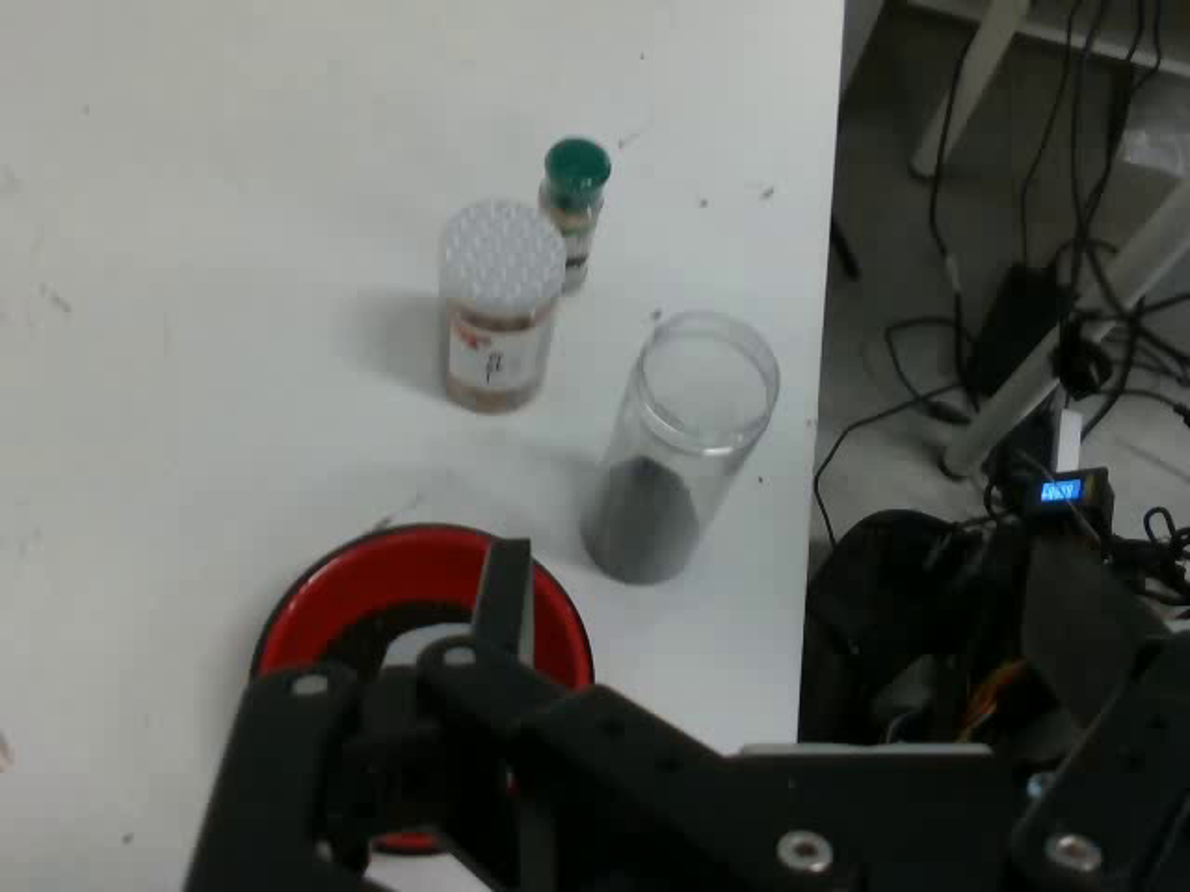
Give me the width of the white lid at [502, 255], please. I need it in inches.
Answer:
2.4
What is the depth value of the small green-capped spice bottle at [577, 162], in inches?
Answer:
24.3
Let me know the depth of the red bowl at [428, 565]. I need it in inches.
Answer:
22.2
